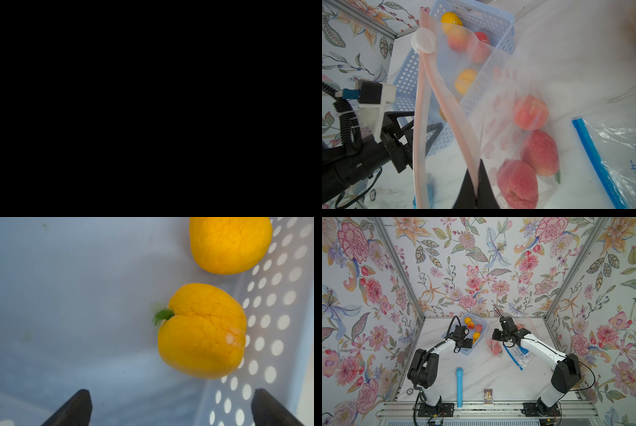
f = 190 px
For the yellow peach seen at (201, 332), give the up-or-down offset from the gripper's boresight in the wrist image. Reply in plain English.
For the arm to point straight at the yellow peach seen at (201, 332), its up/down shift in the gripper's own frame is 2.0 centimeters up.
which way to nudge the arm for the yellow peach seen at (201, 332), left or right
Reply in plain English.
The yellow peach seen at (201, 332) is positioned to the gripper's right.
Along the direction of approach, how far does the yellow peach seen at (201, 332) lie ahead of the tips? Reply in plain English.
In the gripper's forward direction, the gap from the tips to the yellow peach seen at (201, 332) measures 2.6 centimeters.
